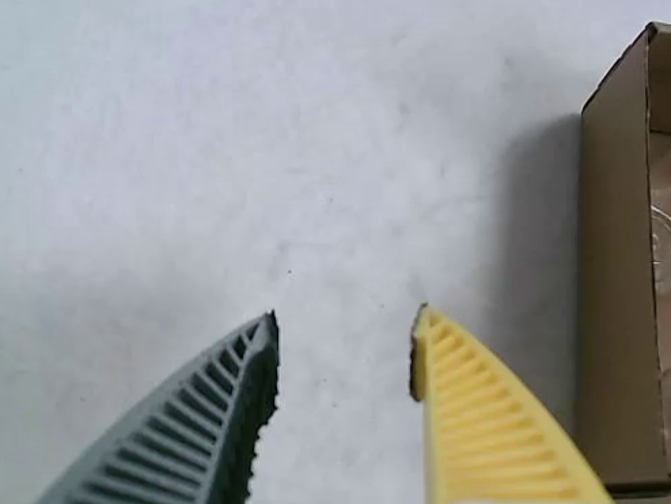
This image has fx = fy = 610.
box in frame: yes
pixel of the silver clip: can't see any silver clip
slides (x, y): not in frame
